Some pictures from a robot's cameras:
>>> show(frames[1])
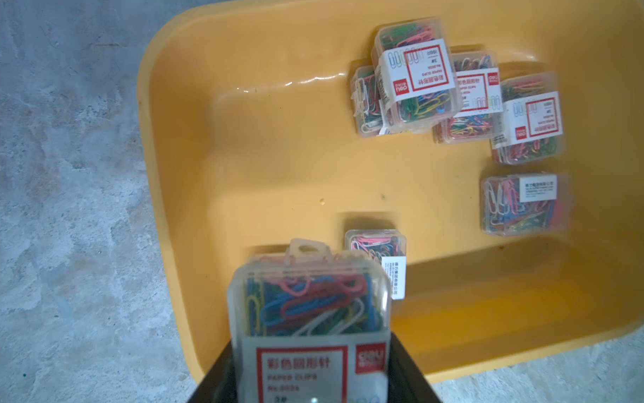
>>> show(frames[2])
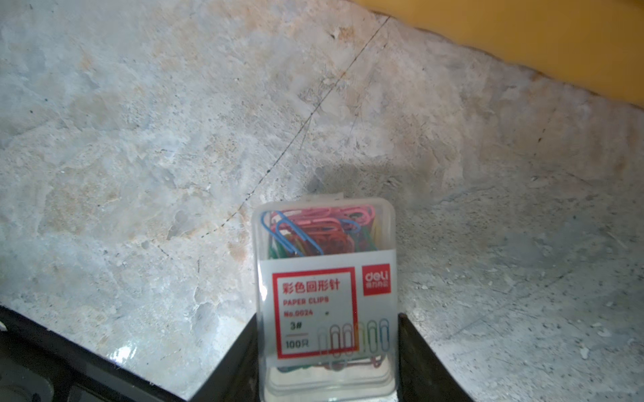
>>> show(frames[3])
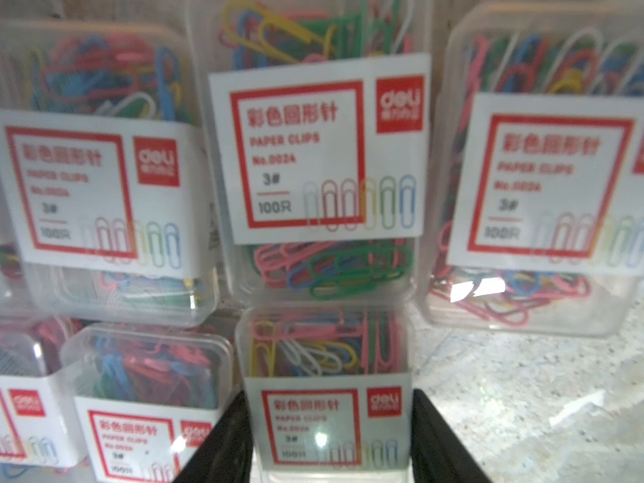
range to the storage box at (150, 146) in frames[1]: 14 centimetres
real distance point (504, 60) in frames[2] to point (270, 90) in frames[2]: 12 centimetres
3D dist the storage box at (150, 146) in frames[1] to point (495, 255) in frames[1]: 30 centimetres
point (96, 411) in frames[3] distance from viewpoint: 9 centimetres
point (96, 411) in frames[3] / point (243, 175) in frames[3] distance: 9 centimetres
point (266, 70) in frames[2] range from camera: 12 centimetres
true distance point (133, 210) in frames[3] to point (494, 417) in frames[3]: 15 centimetres
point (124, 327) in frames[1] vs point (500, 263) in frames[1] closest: point (124, 327) in frames[1]
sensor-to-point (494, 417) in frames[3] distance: 11 centimetres
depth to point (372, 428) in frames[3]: 8 centimetres
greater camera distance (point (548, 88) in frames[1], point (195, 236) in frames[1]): point (548, 88) in frames[1]
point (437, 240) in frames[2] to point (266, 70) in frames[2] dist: 13 centimetres
